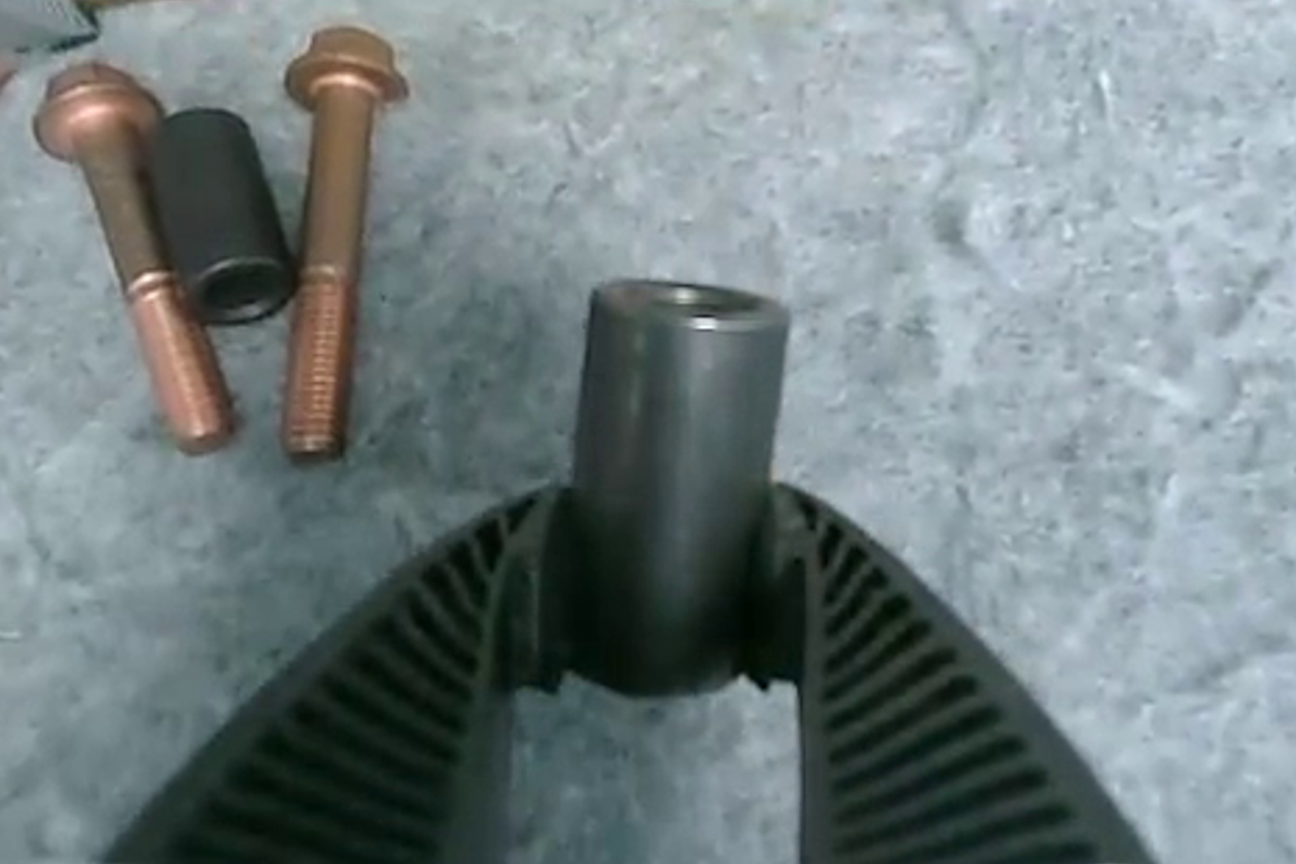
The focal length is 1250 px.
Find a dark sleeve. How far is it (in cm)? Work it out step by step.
Pixel: (678, 408)
Edges: (572, 478), (765, 500)
Apparent size = √((765 - 572)² + (500 - 478)²) = 194 px
Real size ≈ 1.9 cm
Depth = focal length · real size / apparent size = 1250 · 1.9 / 194 = 12.2 cm
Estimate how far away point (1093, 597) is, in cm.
17.5
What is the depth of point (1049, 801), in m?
0.084
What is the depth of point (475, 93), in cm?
22.8
